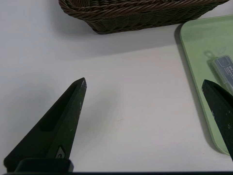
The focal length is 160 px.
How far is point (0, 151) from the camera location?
27.6cm

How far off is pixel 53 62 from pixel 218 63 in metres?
0.318

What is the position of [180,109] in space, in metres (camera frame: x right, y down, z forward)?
(0.116, 0.039, 0.272)

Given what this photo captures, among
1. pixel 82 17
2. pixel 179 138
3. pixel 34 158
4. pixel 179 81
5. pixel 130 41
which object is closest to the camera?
pixel 34 158

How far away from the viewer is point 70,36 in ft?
1.103

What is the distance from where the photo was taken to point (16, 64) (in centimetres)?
32.5

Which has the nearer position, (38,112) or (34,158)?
(34,158)

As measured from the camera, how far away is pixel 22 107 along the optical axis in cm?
29.7

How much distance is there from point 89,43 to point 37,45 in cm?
10.6

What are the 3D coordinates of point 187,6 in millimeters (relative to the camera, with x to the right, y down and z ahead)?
(110, -125, 233)

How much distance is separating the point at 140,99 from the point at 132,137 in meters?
0.068

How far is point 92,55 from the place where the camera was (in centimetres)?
31.9

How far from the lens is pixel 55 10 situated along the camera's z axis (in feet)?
1.181

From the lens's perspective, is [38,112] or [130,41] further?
[130,41]

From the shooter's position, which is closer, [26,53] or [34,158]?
[34,158]

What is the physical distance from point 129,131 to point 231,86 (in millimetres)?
200

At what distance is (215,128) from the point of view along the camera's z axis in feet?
0.835

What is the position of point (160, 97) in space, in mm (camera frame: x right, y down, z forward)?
(80, 18, 282)

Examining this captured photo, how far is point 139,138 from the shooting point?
10.36 inches

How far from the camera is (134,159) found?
0.254 metres

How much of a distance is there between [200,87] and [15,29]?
39.6cm

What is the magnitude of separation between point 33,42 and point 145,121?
0.277 meters

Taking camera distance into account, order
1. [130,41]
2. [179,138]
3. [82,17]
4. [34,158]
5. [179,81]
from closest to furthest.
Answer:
[34,158] → [82,17] → [179,138] → [179,81] → [130,41]
